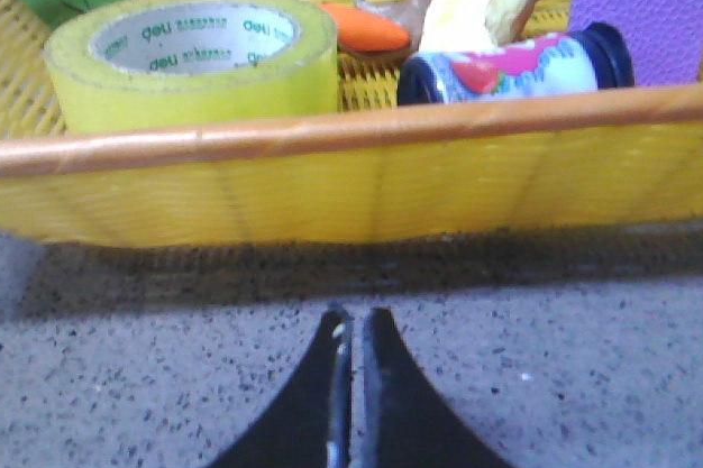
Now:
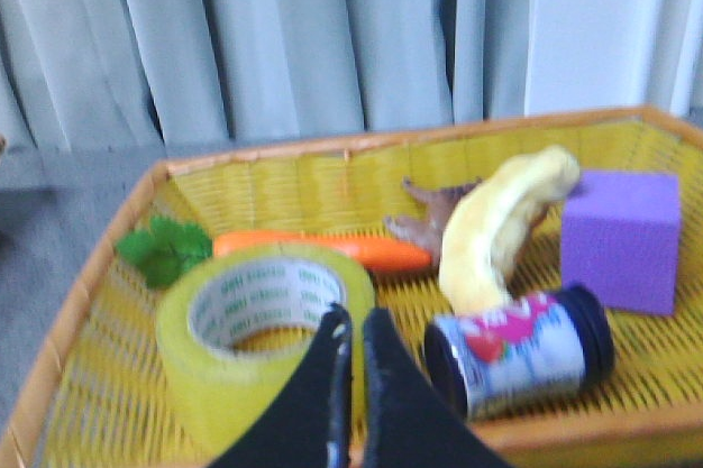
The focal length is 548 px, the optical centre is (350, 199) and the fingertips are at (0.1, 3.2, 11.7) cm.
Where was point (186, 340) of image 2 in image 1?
[84, 57]
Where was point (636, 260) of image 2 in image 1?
[660, 23]
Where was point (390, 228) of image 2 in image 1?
[362, 5]
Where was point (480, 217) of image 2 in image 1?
out of view
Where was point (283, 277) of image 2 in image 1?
[224, 32]
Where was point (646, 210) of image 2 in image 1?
out of view
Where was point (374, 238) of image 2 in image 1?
[342, 8]
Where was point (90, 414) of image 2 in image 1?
out of view
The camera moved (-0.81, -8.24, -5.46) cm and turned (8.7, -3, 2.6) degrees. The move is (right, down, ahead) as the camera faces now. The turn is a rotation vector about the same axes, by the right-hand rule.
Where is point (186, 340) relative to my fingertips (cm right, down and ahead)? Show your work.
In image 1: (84, 57)
Lens distortion: small
With the camera's turn undone = (84, 57) rotated by (-8.7, 3, -2.6) degrees = (121, 156)
Parallax in y = 156 - 340 = -184 px
Pixels from centre = 156 - 199 = -43 px
Depth = (focal length * move down - pixels from centre * move ahead) / parallax = (548 * (-8.24) - (-43) * (-5.46)) / (-184) = (-4515.52 - 234.78) / (-184) = -4750.3 / (-184) = 25.8 cm
Right of the camera = (x - centre x) * depth / focal length = (186 - 350) * 25.8 / 548 = -7.7 cm
Down from the camera = (y - centre y) * depth / focal length = (340 - 199) * 25.8 / 548 = 6.6 cm
Offset = (right, down, depth) - fingertips = (-7.7, 6.6, 25.8) - (0.1, 3.2, 11.7) = (-7.8, 3.4, 14.1) cm
Between the fingers? no
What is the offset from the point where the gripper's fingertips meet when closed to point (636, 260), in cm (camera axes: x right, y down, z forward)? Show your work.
In image 1: (660, 23)
Lens distortion: small
With the camera's turn undone = (660, 23) rotated by (-8.7, 3, -2.6) degrees = (680, 93)
Parallax in y = 93 - 260 = -167 px
Pixels from centre = 93 - 199 = -106 px
Depth = (focal length * move down - pixels from centre * move ahead) / parallax = (548 * (-8.24) - (-106) * (-5.46)) / (-167) = (-4515.52 - 578.76) / (-167) = -5094.28 / (-167) = 30.5 cm
Right of the camera ~ 15.7 cm
Down from the camera ~ 3.4 cm
Offset = (right, down, depth) - fingertips = (15.7, 3.4, 30.5) - (0.1, 3.2, 11.7) = (15.6, 0.2, 18.8) cm
Between the fingers? no
